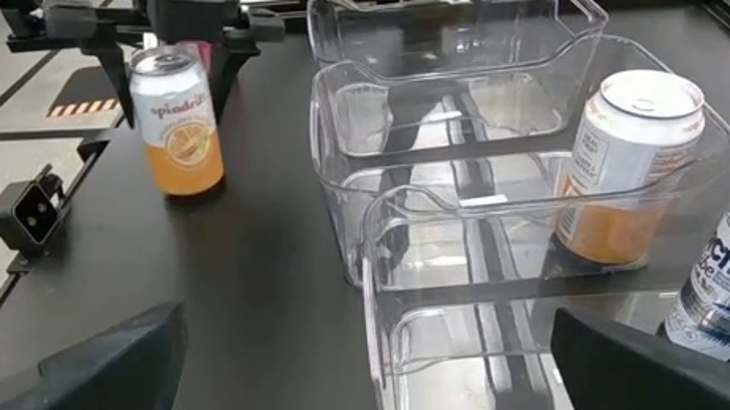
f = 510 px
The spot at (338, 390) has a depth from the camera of 32 cm.
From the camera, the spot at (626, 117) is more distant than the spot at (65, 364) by 25 cm.
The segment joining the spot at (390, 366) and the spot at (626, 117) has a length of 21 cm.
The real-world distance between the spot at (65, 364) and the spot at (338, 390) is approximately 27 cm.
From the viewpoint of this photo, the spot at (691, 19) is 69 cm away.
